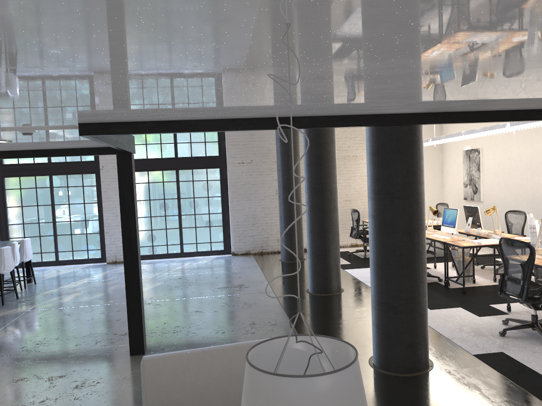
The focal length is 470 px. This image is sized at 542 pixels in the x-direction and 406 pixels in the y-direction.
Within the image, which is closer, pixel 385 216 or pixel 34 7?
pixel 34 7

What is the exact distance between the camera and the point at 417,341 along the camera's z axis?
4.33m

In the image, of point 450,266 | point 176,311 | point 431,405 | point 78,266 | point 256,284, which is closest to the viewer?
point 431,405

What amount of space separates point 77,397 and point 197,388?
1932 mm

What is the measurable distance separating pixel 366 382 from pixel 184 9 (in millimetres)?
3794

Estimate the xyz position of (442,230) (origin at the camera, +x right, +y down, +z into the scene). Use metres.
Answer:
(3.02, 0.35, 8.26)

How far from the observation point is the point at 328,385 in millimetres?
1229

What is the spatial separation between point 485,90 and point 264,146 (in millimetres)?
9206

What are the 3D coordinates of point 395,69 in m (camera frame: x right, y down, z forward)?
(0.52, -0.59, 1.97)

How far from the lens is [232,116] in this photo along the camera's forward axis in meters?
3.16

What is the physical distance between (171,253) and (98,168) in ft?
8.97

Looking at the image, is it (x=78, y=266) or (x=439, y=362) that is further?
(x=78, y=266)

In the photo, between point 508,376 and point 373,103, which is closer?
point 373,103

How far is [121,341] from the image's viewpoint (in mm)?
5606

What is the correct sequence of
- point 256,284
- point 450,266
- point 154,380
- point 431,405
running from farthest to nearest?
point 450,266 → point 256,284 → point 431,405 → point 154,380

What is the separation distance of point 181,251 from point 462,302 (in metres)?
7.20

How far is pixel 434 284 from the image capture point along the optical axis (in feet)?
25.2

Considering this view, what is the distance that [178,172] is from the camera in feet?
38.4

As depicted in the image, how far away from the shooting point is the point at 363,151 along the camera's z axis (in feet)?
39.3

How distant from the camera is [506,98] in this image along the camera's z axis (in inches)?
115

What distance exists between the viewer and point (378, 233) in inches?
171

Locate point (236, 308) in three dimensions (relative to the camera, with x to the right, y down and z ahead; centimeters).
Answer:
(-50, 143, 683)

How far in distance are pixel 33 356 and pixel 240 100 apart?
429cm
